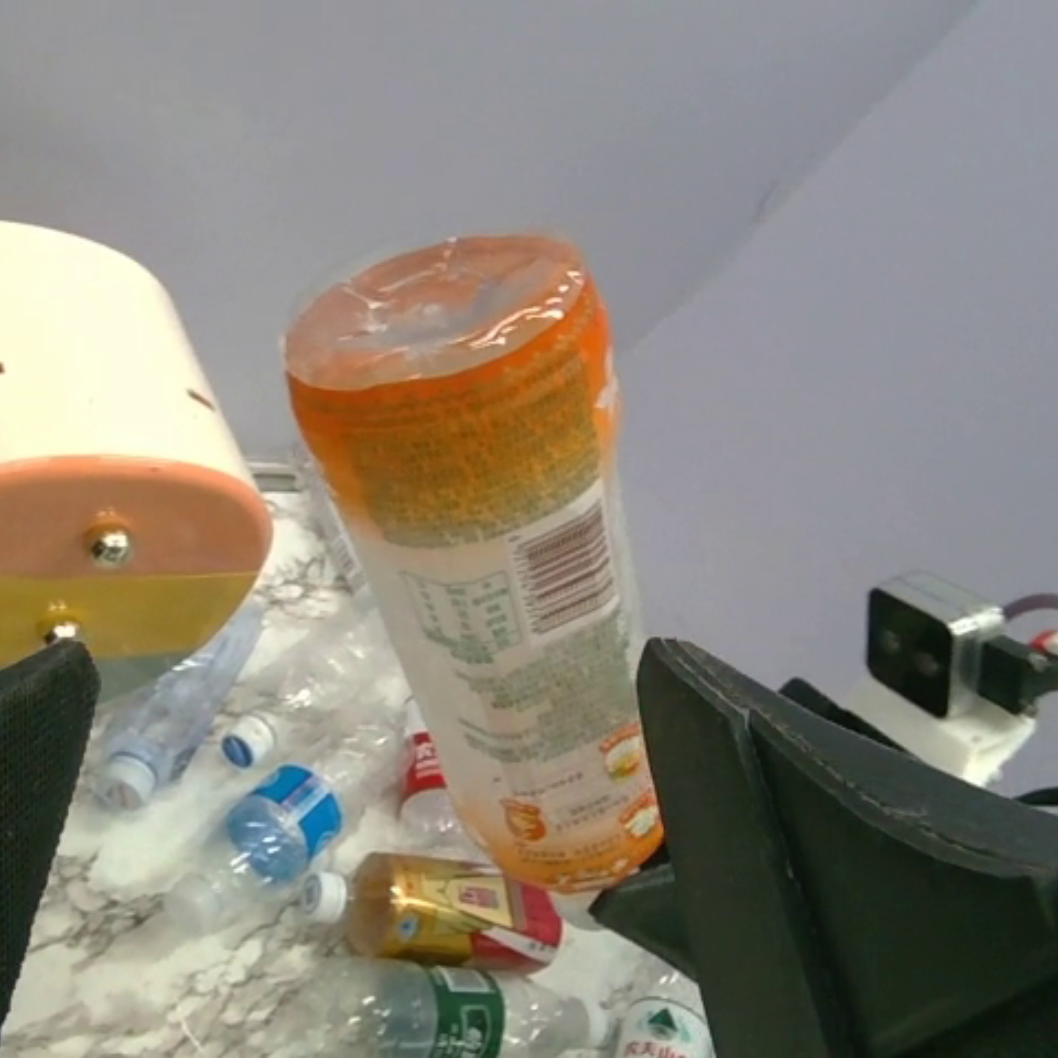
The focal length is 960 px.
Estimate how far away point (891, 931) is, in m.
0.076
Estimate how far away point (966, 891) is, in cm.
6.5
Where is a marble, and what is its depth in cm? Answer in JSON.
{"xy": [124, 992], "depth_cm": 53.5}
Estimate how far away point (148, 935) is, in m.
0.561
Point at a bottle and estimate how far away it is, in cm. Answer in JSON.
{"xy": [424, 909], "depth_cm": 60.8}
